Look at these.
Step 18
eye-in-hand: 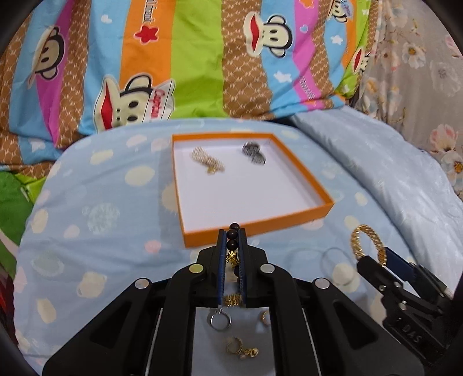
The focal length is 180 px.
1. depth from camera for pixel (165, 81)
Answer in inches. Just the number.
14.4
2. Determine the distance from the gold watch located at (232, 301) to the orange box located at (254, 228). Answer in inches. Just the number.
3.3
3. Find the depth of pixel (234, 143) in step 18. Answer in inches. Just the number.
13.5
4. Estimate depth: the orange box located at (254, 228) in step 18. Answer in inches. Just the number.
7.6
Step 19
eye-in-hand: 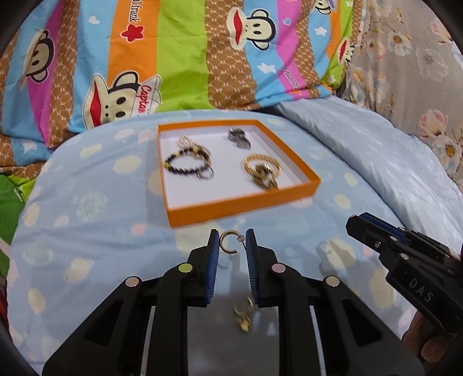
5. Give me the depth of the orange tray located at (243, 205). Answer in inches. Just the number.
7.7
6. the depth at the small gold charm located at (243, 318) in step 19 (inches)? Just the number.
4.9
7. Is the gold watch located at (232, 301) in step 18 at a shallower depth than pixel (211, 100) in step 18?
Yes
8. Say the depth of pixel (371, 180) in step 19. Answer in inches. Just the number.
11.5
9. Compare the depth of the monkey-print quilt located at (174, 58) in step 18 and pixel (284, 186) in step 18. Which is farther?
monkey-print quilt located at (174, 58) in step 18
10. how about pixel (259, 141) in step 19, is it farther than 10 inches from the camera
Yes
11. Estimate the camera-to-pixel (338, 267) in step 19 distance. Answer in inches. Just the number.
6.5
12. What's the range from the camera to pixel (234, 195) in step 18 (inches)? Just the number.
10.0
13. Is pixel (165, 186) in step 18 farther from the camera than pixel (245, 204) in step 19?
Yes
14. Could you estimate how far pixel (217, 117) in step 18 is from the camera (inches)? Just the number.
16.8
